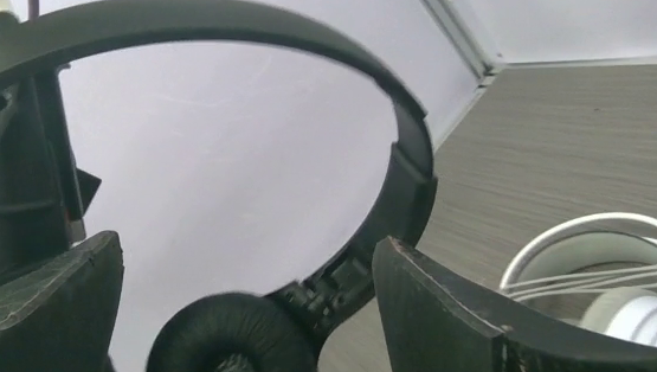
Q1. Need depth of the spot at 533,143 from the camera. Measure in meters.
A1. 0.763

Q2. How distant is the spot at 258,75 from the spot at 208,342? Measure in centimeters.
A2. 66.8

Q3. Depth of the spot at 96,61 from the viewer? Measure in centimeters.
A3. 68.7

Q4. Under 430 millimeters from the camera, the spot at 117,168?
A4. no

